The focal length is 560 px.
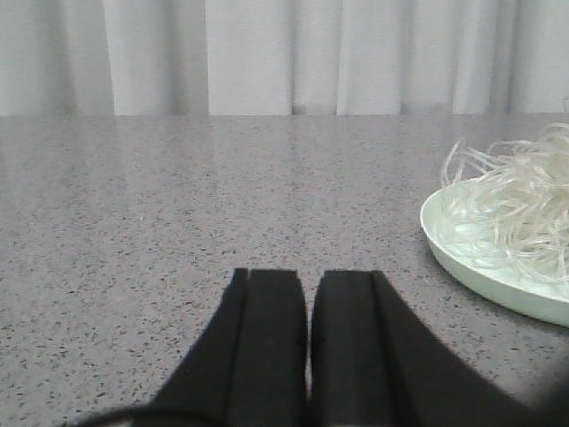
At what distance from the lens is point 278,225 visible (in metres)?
0.401

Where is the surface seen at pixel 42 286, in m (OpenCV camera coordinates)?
(-0.137, 0.041, 0.334)

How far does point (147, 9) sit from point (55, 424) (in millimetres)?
554

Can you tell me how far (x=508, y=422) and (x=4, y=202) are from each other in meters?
0.461

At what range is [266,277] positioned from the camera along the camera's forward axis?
11.1 cm

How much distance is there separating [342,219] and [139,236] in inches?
5.55

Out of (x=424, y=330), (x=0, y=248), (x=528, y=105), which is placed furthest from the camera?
(x=528, y=105)

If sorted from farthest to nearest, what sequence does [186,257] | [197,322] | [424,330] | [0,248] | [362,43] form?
[362,43]
[0,248]
[186,257]
[197,322]
[424,330]

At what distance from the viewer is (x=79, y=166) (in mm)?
540

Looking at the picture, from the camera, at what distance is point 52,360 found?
0.271 meters

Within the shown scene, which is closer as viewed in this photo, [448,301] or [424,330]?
[424,330]

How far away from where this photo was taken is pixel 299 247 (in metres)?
0.368

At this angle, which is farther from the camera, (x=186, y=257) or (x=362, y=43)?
(x=362, y=43)

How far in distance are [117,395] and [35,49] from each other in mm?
589

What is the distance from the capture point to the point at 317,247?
367mm

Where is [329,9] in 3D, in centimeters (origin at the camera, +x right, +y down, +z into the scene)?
(5.4, -24.4, 66.4)

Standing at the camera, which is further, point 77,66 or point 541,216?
point 77,66

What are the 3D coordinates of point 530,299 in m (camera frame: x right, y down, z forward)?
(0.119, 0.041, 0.272)

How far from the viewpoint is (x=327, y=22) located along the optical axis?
671 mm

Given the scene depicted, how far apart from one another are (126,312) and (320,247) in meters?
0.125

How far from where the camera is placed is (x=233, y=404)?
7.8 cm

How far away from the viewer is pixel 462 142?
1.905 ft
